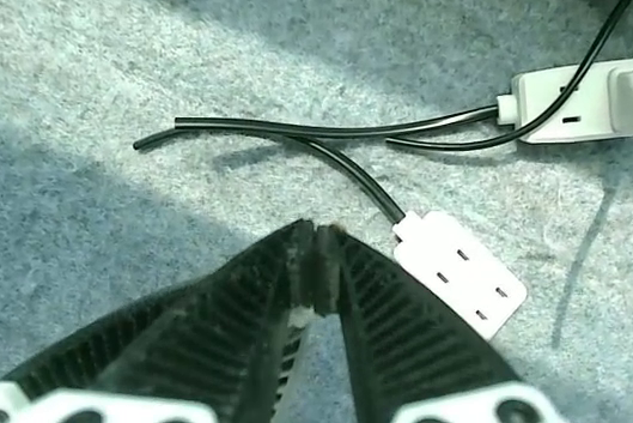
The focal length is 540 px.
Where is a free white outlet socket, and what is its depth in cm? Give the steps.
Pixel: (458, 277)
Edge pixels: (404, 219), (511, 314)
Size in pixels = sqrt((511 - 404)^2 + (314 - 219)^2) = 143 px
Real size ≈ 5.9 cm
Depth = focal length * real size / size in pixels = 540 * 5.9 / 143 = 22.3 cm
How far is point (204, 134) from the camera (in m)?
0.212
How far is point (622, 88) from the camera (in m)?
0.181
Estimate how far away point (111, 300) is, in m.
0.224
